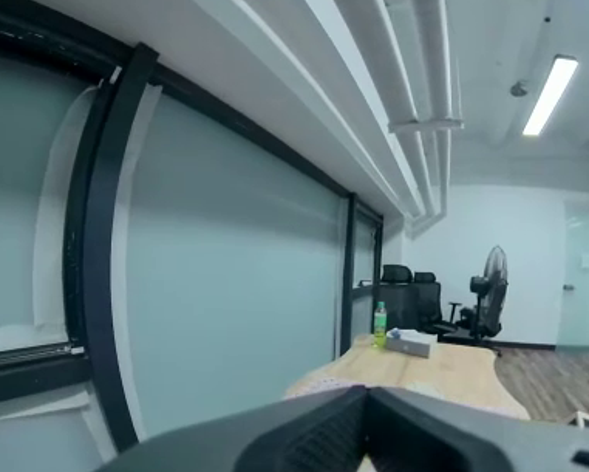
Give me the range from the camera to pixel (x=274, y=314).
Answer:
1.26 m.
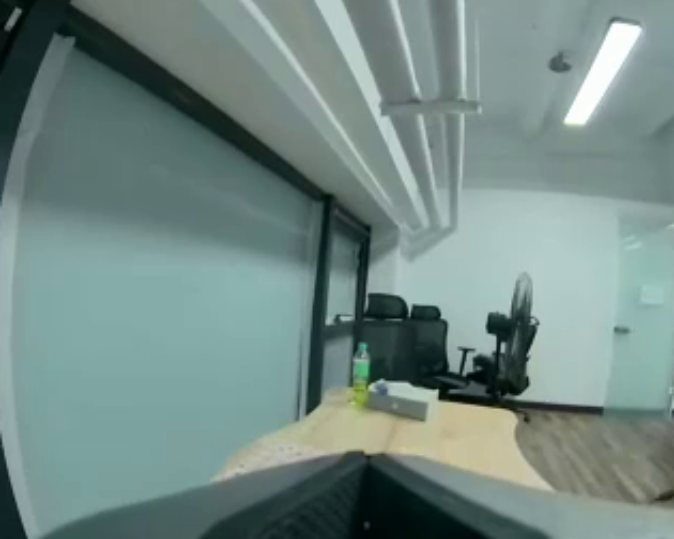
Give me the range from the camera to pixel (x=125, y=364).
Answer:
0.85 m.
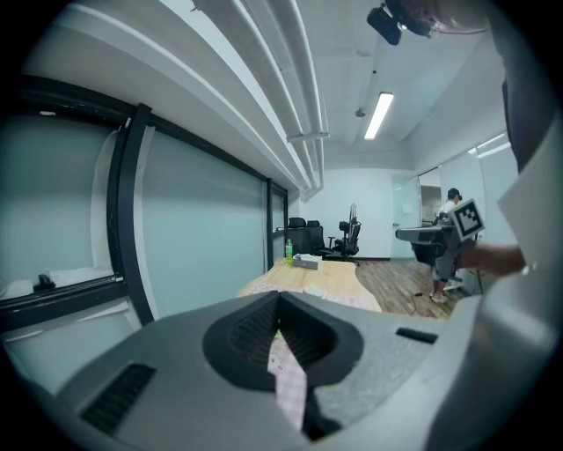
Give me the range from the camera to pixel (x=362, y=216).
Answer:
3.10 m.
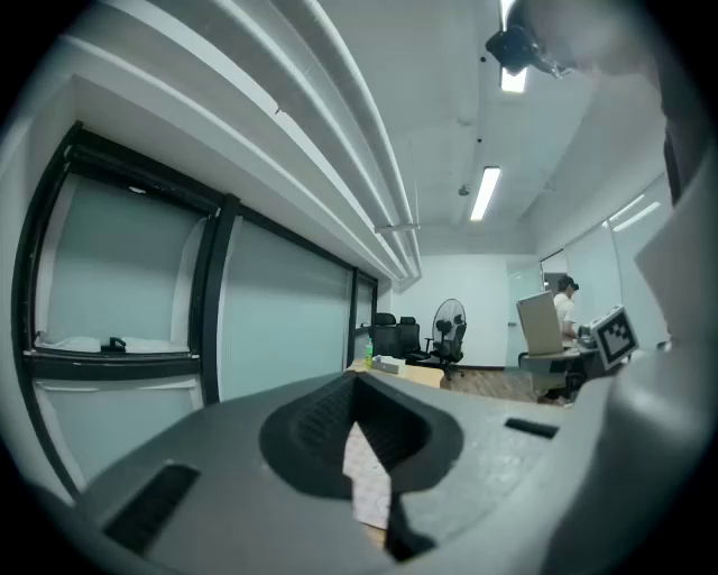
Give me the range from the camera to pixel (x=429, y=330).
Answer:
3.37 m.
